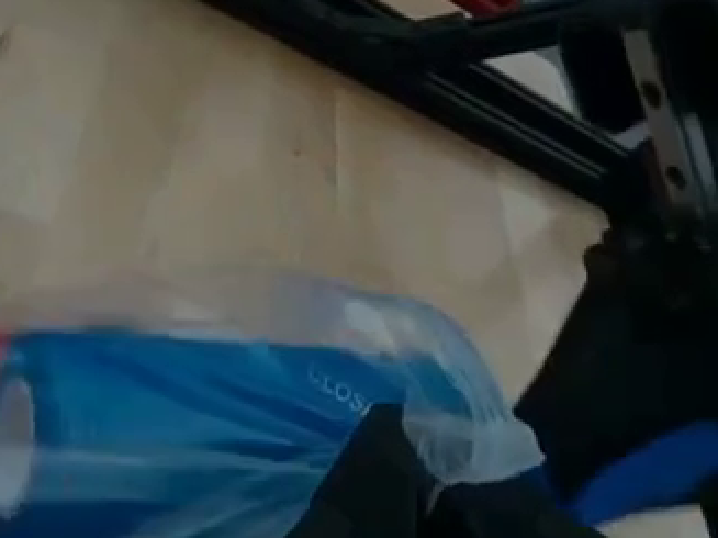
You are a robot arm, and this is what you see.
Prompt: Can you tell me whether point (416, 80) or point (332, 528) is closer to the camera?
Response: point (332, 528)

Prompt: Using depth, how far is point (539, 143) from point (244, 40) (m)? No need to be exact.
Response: 0.23

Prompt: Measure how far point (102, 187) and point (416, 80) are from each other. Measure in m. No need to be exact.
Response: 0.24

